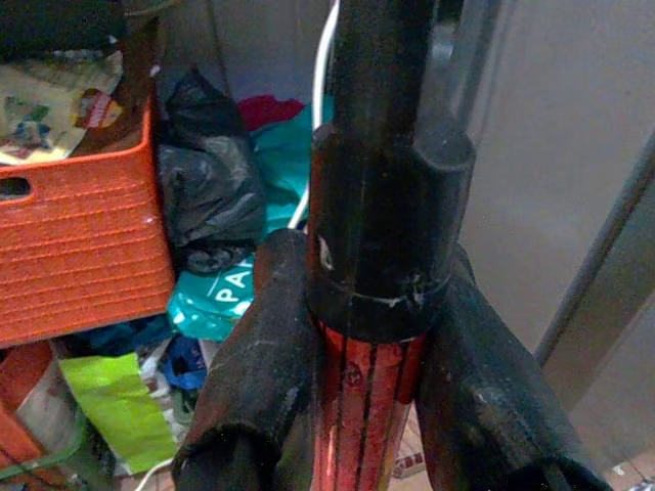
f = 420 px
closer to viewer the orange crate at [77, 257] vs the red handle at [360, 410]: the red handle
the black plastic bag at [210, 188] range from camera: 423 mm
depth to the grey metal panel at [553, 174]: 391 mm
